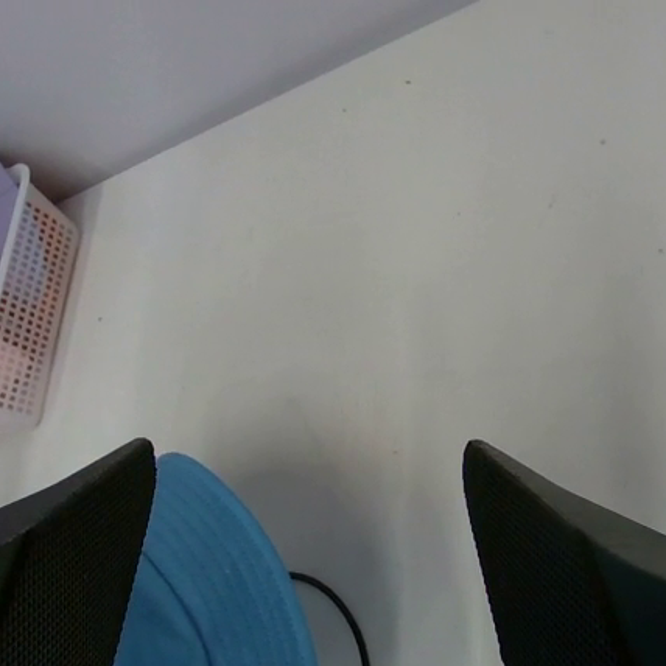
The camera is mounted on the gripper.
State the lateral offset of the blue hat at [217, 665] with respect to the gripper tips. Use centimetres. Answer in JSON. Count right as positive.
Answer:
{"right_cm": -4.2}
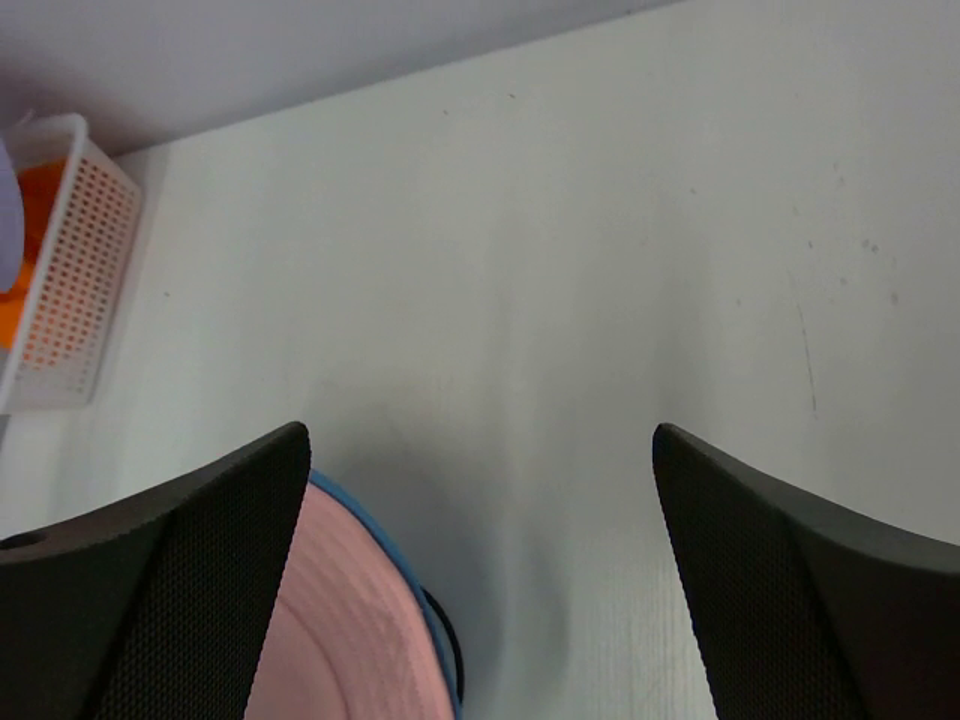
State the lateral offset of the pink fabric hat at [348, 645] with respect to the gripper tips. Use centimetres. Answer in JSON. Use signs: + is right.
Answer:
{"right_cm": -6.3}
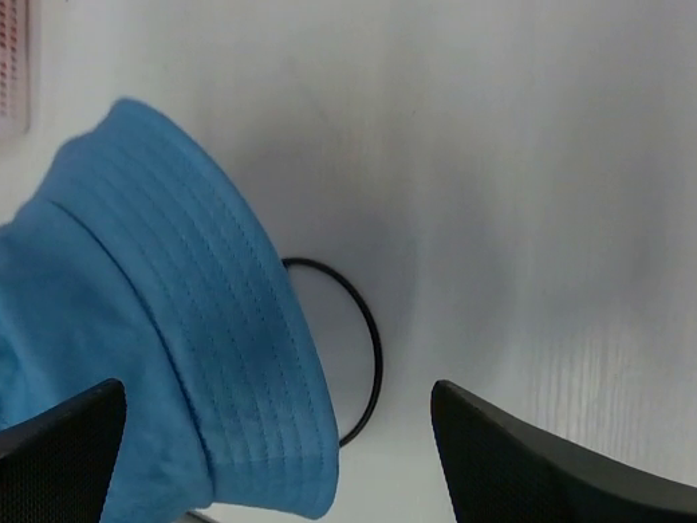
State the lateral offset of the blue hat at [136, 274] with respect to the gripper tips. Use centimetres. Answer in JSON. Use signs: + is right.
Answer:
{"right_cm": -5.1}
